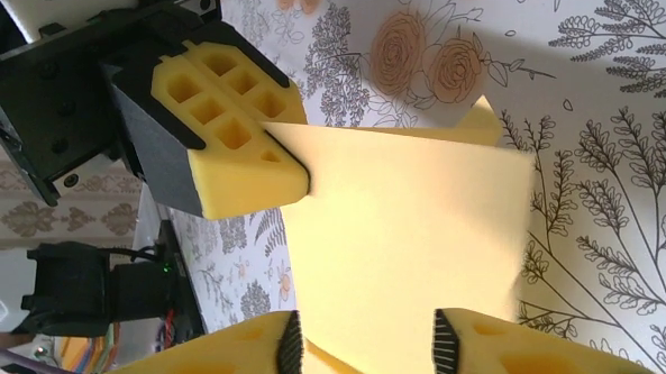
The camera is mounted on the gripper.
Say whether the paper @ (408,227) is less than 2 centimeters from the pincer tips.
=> Nope.
